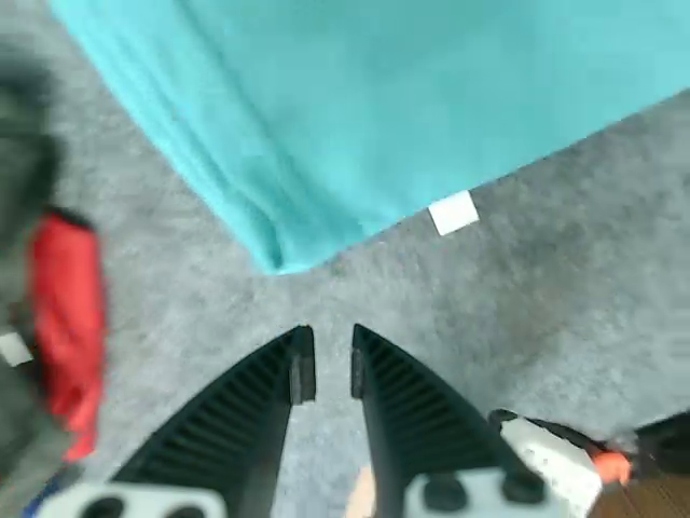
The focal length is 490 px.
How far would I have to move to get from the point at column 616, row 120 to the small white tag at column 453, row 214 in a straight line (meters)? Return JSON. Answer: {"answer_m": 0.057}
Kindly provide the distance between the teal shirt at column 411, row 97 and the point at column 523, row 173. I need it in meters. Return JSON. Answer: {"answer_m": 0.046}
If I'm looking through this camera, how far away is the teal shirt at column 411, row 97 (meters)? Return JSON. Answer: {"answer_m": 0.155}
